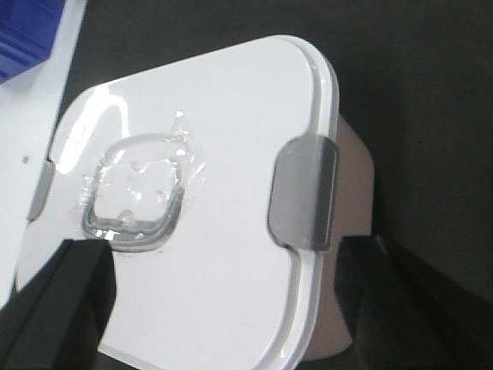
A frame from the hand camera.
Question: Camera-frame coordinates of the lid (x right, y down, z forward), in meters?
Answer: [0.002, 0.089, 0.262]

Question: What is the camera-relative position of the grey latch, in meters, with the axes x right, y down, z forward?
Answer: [0.052, 0.014, 0.252]

